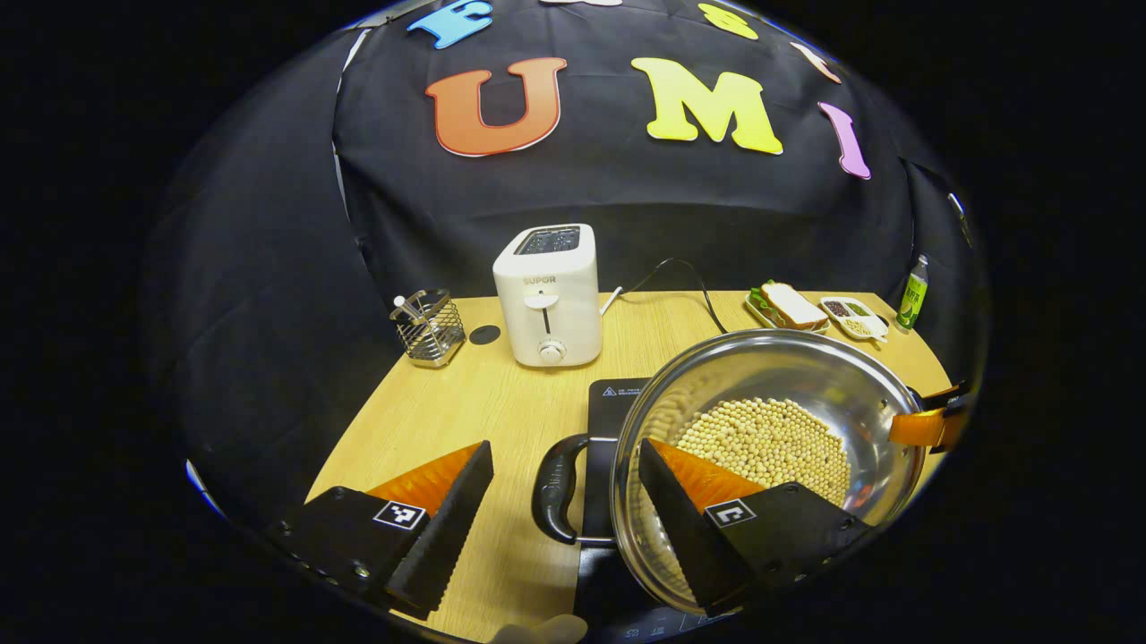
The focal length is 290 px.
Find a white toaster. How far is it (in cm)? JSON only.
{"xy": [547, 262], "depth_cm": 28.7}
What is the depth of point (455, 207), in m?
0.503
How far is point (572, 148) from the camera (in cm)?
44.8
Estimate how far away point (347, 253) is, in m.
0.469
